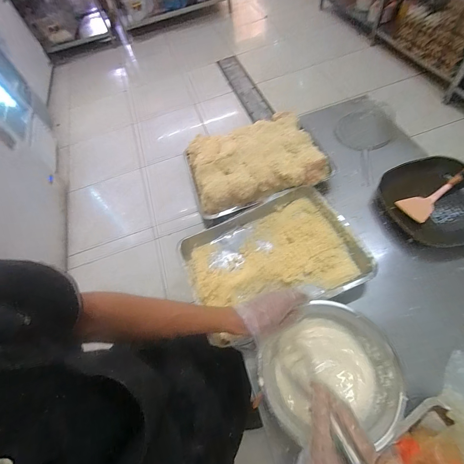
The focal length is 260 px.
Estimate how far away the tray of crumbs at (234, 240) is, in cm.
61.7
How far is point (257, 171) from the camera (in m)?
0.69
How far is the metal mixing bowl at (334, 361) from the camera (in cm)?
47.5
